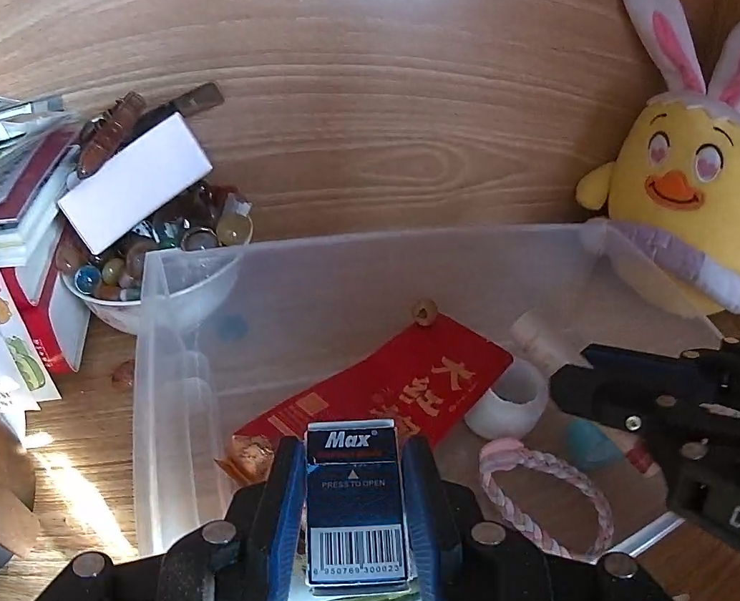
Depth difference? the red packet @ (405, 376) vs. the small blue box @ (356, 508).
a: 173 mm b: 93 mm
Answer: b
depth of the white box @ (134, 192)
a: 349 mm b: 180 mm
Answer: b
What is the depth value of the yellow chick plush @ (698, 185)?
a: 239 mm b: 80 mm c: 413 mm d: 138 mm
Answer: a
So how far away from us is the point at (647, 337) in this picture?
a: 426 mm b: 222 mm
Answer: b
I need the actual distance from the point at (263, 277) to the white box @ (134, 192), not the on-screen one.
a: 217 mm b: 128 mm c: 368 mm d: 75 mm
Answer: d
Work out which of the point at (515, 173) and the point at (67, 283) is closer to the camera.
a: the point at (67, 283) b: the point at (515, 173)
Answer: a
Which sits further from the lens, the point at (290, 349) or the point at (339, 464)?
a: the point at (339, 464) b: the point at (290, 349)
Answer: b
